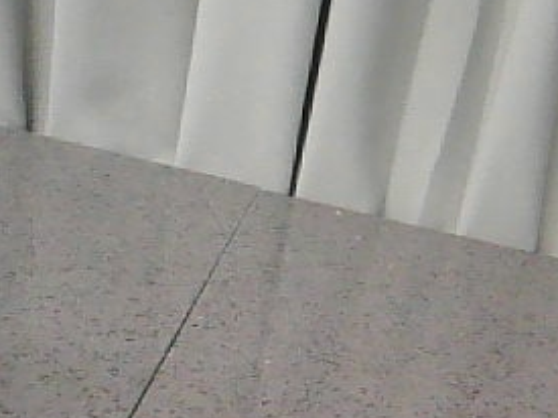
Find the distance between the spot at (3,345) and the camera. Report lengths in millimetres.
510 mm
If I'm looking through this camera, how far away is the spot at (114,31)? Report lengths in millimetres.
725 mm
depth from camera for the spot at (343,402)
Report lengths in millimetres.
510 mm
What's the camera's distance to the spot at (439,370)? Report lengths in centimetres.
55.3 cm
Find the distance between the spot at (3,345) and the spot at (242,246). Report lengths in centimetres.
18.9 cm
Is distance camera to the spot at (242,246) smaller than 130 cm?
yep
